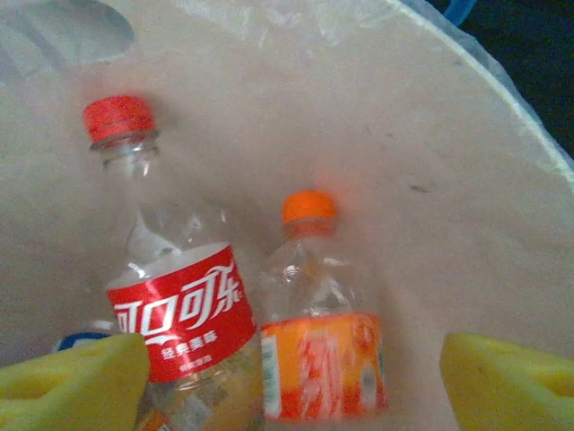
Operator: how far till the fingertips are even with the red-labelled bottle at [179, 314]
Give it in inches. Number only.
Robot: 2.1
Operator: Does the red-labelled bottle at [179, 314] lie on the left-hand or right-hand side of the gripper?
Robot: left
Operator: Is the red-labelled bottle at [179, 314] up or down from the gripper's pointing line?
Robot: down
